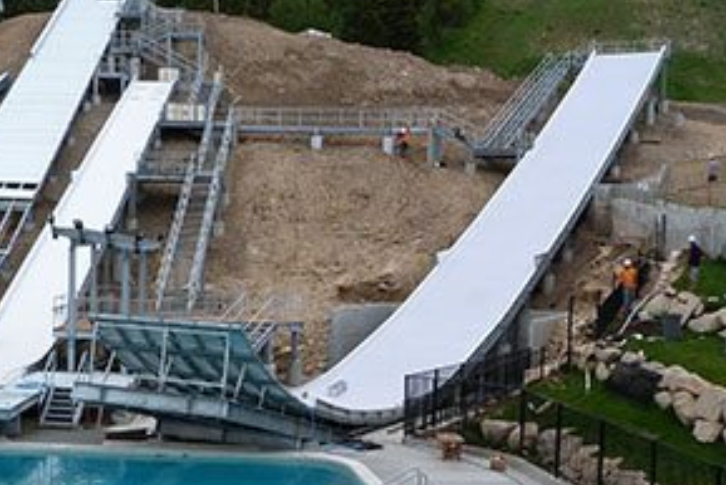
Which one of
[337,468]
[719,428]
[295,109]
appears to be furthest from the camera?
[295,109]

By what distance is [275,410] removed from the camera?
22.3m

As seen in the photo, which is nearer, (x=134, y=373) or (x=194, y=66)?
(x=134, y=373)

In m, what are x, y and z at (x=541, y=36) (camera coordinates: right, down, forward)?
(8.60, -9.96, 62.61)

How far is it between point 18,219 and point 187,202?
4.50 m

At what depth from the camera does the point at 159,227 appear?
3233cm

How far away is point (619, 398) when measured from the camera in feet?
64.4

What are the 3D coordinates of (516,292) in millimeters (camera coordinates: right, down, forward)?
(3124, 1036, 26141)

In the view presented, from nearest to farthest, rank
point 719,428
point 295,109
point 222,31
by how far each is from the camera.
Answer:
point 719,428 < point 295,109 < point 222,31

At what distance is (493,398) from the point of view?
22.6 m

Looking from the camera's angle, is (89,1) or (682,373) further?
(89,1)

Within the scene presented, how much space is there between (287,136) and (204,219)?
269 inches

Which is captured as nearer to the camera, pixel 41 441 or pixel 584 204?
pixel 41 441

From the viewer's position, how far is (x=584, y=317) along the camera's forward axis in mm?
25012

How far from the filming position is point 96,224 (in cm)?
3024

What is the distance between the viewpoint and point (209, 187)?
32.5 metres

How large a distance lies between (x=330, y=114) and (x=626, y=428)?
22.2 m

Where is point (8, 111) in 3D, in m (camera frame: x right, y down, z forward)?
(-10.57, -3.91, 37.29)

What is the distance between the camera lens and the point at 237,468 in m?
21.4

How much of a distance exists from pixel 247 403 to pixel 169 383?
145 cm

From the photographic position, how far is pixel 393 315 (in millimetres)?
26725

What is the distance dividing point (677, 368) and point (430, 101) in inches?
898

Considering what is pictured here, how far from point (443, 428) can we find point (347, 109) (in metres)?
17.8
